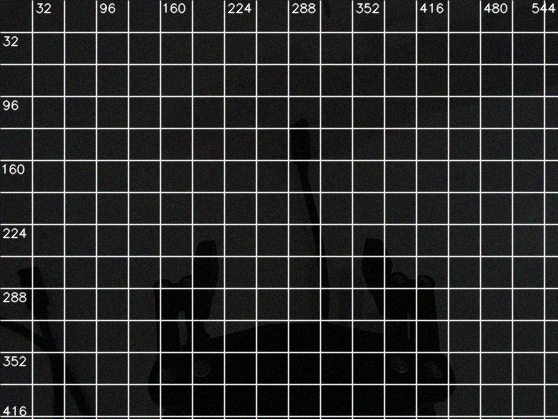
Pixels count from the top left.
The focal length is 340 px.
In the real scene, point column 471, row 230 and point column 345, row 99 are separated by 12 centimetres, point to point.
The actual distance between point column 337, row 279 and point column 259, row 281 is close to 4 centimetres.
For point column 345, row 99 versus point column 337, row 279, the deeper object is point column 345, row 99.
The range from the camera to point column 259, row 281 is 20 centimetres.
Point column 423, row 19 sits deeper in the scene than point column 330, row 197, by 7 centimetres.
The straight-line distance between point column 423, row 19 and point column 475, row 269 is 21 centimetres.
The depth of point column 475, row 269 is 19 centimetres.
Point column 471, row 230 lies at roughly 20 centimetres from the camera.
